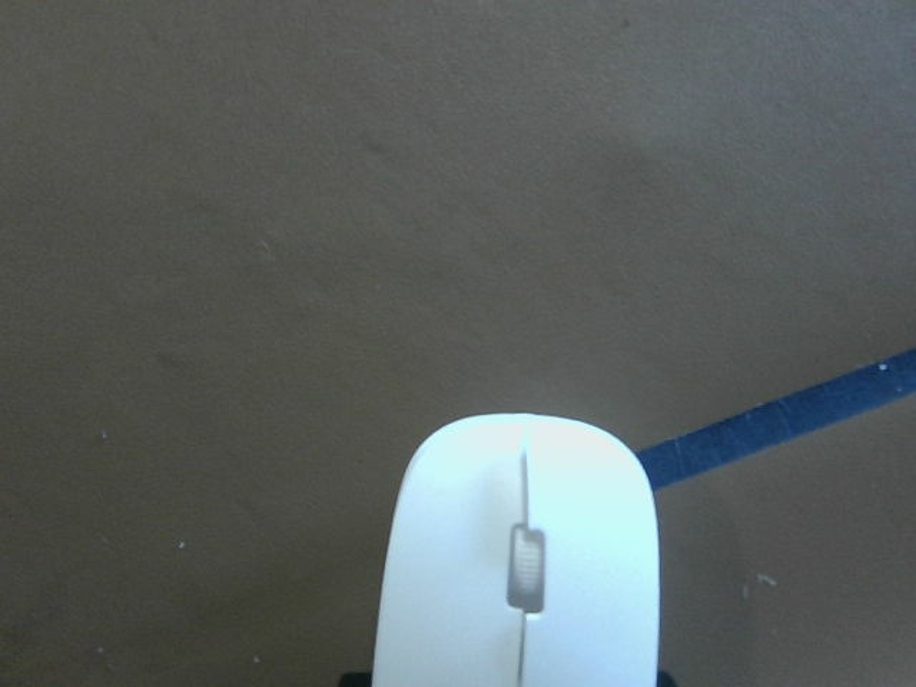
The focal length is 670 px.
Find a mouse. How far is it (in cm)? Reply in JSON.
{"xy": [520, 580], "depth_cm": 11.7}
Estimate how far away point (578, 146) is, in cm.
15.1
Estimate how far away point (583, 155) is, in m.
0.151
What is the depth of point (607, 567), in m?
0.119
